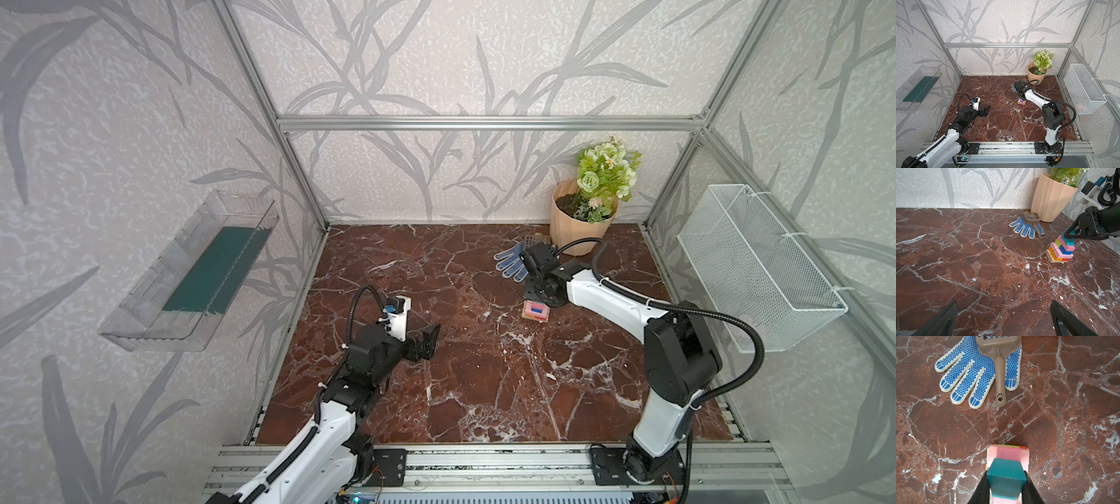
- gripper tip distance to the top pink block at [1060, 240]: 0.330 m
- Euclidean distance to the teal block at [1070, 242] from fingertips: 0.323 m
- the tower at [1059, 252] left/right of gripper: Right
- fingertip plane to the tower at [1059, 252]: 0.227 m
